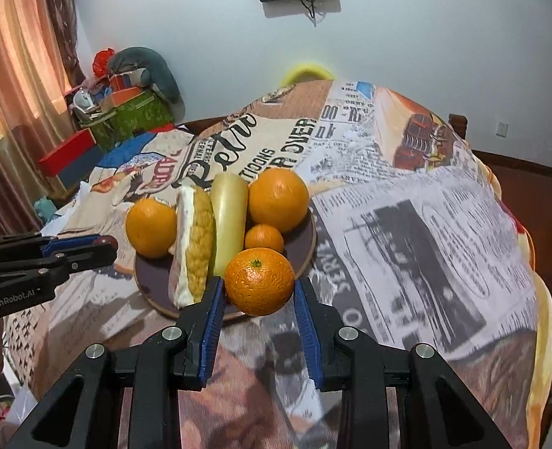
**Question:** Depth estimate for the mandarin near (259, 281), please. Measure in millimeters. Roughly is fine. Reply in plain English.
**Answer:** 109 millimetres from the camera.

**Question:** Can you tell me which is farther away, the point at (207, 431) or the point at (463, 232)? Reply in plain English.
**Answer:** The point at (463, 232) sits farther back.

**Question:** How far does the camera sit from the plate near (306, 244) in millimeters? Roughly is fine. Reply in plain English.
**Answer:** About 239 millimetres.

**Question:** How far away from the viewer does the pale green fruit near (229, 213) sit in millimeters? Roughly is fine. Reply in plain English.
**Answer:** It's 224 millimetres away.

